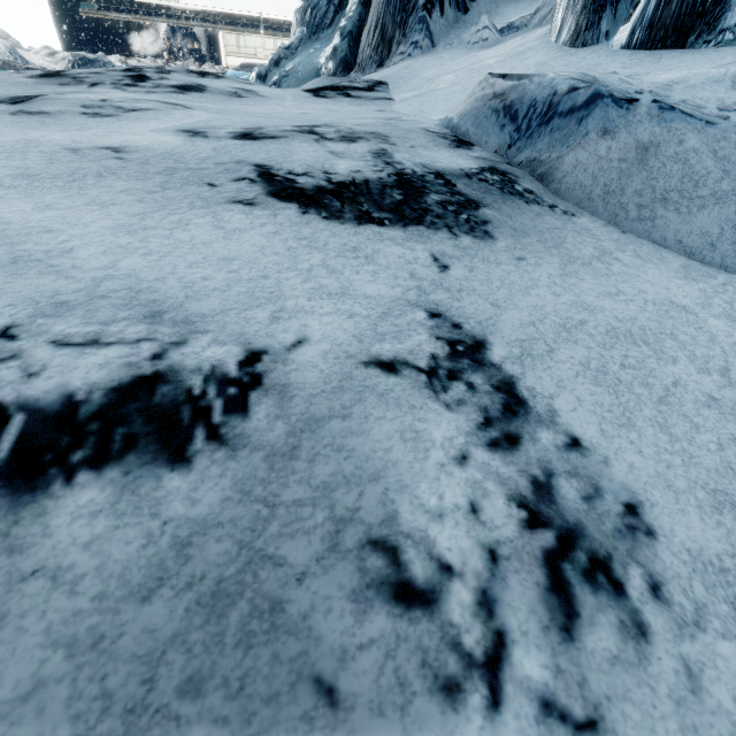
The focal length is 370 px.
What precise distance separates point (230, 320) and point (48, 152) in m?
2.09

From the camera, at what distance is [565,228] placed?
216 cm

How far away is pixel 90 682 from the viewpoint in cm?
47

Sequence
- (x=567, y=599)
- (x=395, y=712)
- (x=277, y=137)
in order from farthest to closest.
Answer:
(x=277, y=137) > (x=567, y=599) > (x=395, y=712)

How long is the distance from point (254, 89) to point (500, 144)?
5191 mm

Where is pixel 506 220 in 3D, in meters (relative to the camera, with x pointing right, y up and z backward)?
(0.77, 0.82, -2.03)

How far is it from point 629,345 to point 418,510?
3.47 ft

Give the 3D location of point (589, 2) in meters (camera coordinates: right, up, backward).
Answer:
(3.07, 5.07, -5.11)

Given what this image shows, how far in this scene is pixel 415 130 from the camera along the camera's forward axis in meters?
3.29

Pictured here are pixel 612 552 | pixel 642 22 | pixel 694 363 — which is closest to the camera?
pixel 612 552

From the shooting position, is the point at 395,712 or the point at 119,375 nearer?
the point at 395,712

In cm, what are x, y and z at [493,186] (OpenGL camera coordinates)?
(82, 118, -239)

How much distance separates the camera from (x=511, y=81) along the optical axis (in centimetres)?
326

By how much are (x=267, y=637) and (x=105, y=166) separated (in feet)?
7.58

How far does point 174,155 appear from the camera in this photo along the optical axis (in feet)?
6.86

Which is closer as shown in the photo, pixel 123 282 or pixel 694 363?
pixel 123 282

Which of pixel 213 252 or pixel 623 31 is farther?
pixel 623 31

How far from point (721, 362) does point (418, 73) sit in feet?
28.5

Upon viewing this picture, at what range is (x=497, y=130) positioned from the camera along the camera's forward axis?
328 centimetres

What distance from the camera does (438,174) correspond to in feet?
7.57

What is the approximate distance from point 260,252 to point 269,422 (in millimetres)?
775

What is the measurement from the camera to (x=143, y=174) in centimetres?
182

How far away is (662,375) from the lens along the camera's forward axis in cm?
115
